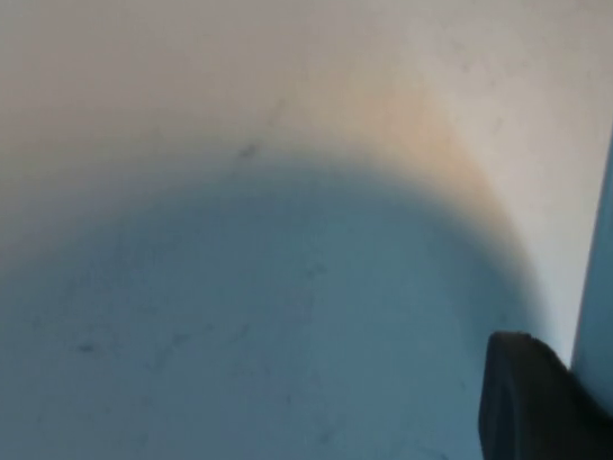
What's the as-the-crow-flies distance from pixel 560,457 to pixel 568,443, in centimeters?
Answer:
Approx. 0.4 centimeters.
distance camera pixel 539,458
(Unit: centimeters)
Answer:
Approx. 7.1 centimeters.
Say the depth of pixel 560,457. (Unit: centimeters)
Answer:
Approx. 7.1 centimeters.
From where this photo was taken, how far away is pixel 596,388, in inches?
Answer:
Approx. 4.1 inches.
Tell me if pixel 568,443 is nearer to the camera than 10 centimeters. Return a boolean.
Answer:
True
